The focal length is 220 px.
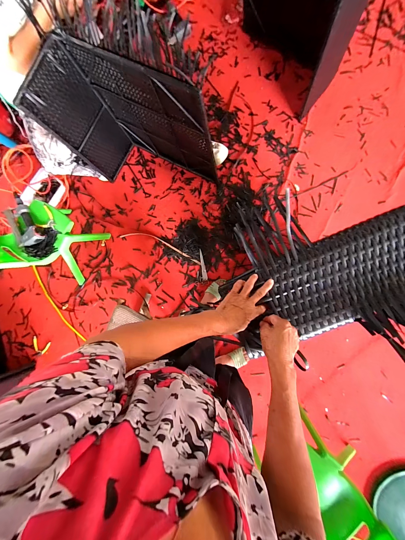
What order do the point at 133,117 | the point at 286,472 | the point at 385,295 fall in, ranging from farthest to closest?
the point at 133,117 > the point at 385,295 > the point at 286,472

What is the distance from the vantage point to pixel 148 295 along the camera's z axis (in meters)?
1.262

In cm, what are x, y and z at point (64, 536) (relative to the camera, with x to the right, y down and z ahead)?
(-7.7, 14.9, 12.1)

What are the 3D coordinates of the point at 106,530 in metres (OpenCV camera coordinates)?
(-0.059, 0.160, 0.133)

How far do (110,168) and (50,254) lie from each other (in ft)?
2.033

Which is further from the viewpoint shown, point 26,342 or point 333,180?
point 26,342

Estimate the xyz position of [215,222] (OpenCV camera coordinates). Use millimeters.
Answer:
(76, -267, 1228)

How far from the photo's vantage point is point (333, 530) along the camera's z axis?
75.5 centimetres

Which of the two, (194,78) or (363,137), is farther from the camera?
(194,78)

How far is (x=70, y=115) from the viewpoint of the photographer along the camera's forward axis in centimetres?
95.8

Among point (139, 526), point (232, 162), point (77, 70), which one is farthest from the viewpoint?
point (232, 162)

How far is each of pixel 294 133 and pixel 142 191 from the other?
93.1 centimetres

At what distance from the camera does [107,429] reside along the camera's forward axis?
18.5 centimetres

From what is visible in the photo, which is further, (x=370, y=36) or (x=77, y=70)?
(x=370, y=36)

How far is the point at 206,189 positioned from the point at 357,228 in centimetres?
92.3

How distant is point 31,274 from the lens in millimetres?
1422

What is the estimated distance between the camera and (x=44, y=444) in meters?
0.145

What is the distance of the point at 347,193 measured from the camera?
1.108 metres

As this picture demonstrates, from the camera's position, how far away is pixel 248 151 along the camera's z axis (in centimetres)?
123.5

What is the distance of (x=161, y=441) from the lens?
19.5cm

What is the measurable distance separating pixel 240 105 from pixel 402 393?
169.6 cm

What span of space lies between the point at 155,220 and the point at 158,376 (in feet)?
3.649

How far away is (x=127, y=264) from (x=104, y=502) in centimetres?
125.1
